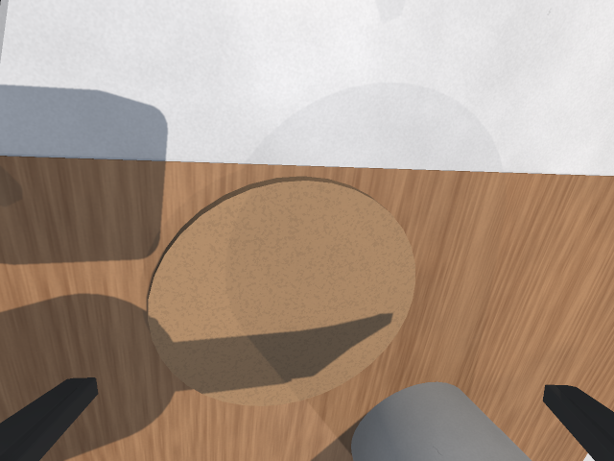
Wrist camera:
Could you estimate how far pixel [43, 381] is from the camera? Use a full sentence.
Measured from the camera, pixel [43, 381] is 12.3 cm away.
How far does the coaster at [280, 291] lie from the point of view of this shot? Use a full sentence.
The camera sees the coaster at [280, 291] at a depth of 12.6 cm.
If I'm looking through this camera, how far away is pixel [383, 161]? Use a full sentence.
Pixel [383, 161] has a depth from the camera of 12.0 cm.
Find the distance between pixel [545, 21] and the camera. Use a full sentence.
The distance from the camera to pixel [545, 21] is 11.3 cm.
